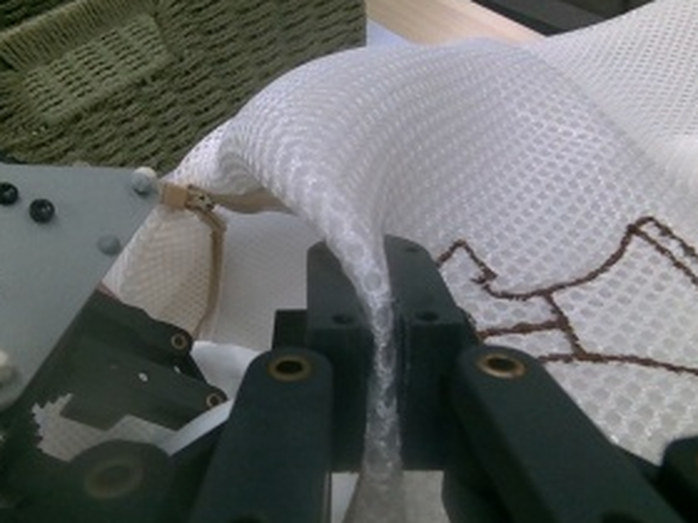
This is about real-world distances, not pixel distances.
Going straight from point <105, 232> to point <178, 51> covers 24 centimetres.
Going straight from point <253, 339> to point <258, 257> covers 5 centimetres.
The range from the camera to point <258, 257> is 30 centimetres.
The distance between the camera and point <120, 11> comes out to 27 centimetres.
